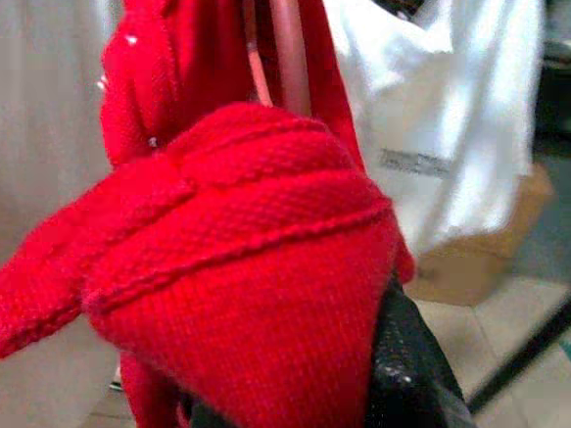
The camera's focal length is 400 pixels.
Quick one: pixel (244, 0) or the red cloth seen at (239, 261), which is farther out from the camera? Pixel (244, 0).
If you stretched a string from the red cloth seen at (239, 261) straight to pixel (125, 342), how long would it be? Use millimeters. My estimate is 19 mm.
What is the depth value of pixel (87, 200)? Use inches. It's about 2.4 in away.
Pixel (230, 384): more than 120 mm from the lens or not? no
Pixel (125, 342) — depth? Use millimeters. That's 53 mm.
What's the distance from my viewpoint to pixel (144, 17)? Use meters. Somewhere near 0.099 m.
